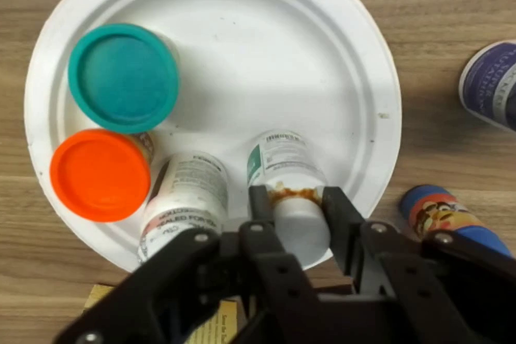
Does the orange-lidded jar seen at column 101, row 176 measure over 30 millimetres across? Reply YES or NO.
YES
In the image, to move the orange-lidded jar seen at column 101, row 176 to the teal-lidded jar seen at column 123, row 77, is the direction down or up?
up
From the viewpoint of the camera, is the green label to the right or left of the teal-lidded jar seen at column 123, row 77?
right
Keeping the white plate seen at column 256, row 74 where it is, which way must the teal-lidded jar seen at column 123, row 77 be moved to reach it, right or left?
right
